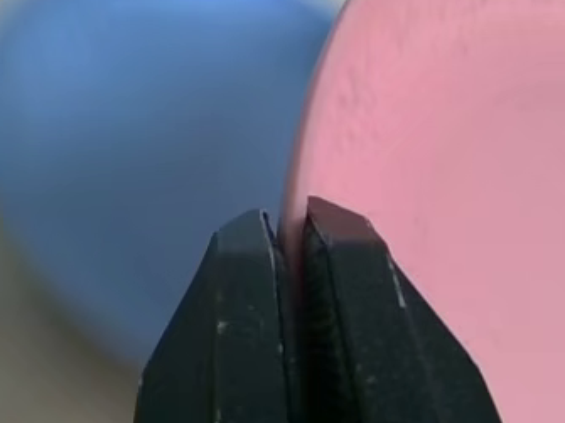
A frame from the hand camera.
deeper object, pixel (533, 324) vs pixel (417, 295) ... Pixel (533, 324).
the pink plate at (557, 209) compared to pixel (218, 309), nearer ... Pixel (218, 309).
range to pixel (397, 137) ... 5.2 inches.
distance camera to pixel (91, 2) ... 10.2 inches.
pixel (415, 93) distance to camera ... 5.4 inches.
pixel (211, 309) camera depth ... 2.8 inches.
